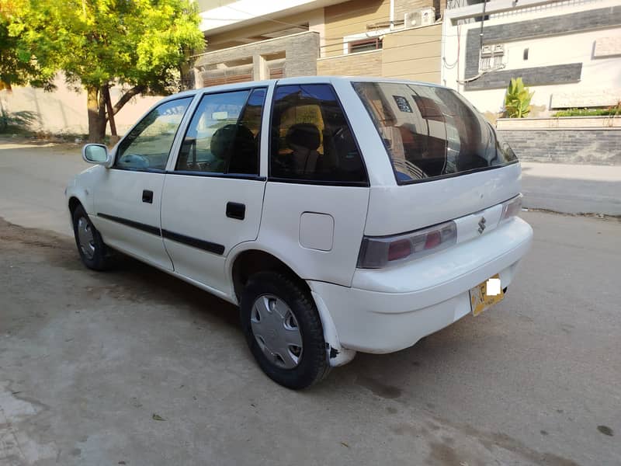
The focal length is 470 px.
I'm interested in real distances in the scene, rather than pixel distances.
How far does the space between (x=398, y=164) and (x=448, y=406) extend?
136 centimetres

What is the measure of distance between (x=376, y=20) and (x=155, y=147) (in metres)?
15.4

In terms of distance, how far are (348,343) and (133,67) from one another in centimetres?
1672

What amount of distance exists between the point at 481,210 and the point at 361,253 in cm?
94

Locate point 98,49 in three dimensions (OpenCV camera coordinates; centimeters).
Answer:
(-697, -605, 1556)

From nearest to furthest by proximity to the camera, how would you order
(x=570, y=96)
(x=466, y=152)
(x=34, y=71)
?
(x=466, y=152) → (x=570, y=96) → (x=34, y=71)

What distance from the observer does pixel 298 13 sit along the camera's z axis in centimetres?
1944

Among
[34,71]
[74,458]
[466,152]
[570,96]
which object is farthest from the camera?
[34,71]

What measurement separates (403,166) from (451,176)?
13.9 inches

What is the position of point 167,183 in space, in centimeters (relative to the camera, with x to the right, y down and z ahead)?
(-102, -35, 337)

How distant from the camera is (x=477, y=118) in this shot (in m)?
3.13

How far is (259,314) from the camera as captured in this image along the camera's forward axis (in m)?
2.84

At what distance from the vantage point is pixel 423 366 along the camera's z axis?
3.01m

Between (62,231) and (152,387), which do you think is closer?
(152,387)

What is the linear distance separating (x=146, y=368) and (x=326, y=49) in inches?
690

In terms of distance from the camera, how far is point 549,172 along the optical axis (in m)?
10.8

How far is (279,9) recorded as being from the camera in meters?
19.2

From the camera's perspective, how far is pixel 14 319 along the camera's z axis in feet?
11.8

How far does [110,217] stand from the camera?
4074 millimetres

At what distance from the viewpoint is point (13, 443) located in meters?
2.30

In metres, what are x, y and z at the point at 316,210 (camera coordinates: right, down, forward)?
(0.03, -0.11, 2.39)

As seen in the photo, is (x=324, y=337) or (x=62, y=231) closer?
(x=324, y=337)
